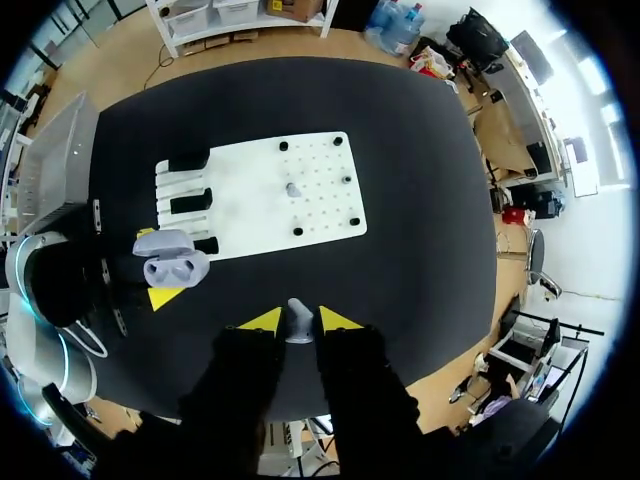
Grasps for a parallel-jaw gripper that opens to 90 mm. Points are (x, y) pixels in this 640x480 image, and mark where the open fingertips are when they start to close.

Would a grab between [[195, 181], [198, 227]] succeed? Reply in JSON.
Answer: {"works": true}

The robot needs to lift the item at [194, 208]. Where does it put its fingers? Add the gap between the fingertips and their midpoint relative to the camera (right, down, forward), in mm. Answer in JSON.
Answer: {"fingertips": [[194, 189], [197, 220]], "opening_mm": 42, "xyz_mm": [-149, -38, 252]}

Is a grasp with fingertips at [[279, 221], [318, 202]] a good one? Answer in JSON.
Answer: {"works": false, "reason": "misses"}

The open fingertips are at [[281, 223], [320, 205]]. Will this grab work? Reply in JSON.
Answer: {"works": false, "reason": "misses"}

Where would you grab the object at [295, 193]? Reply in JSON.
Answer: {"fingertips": [[281, 203], [300, 186]]}

